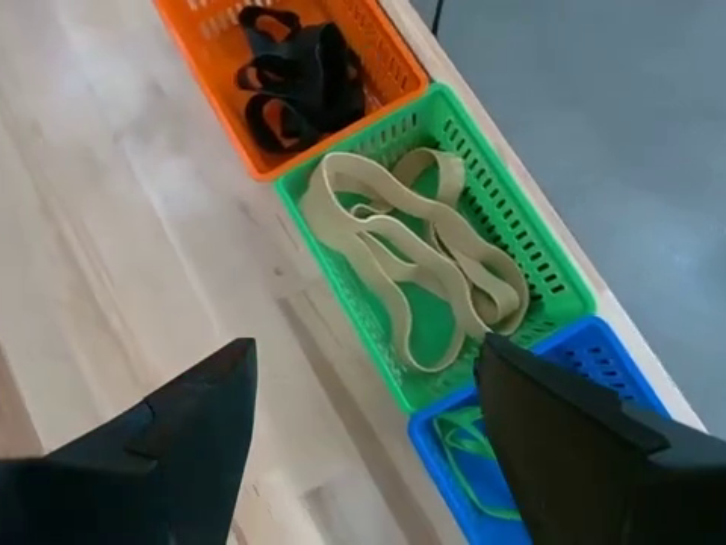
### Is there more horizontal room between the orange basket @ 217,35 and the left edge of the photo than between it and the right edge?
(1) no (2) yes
(1) no

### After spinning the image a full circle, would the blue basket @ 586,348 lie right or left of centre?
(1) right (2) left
(1) right

